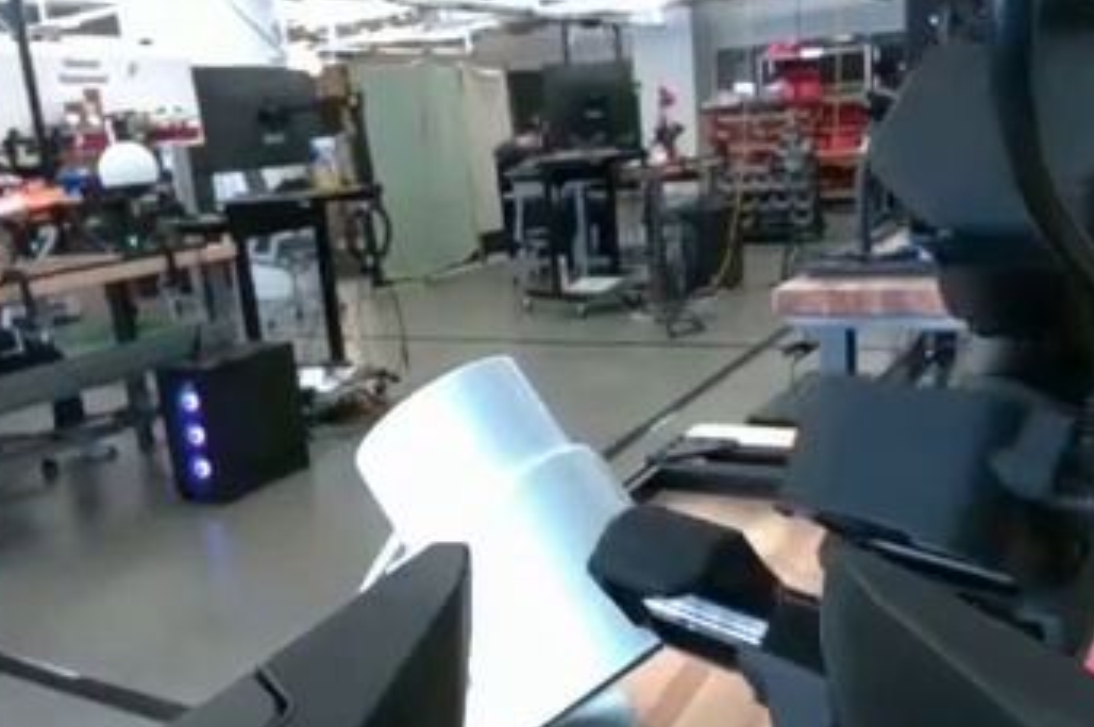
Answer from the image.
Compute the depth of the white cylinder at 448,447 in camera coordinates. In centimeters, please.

44.6 cm

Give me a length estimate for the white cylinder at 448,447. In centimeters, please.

8.6 cm

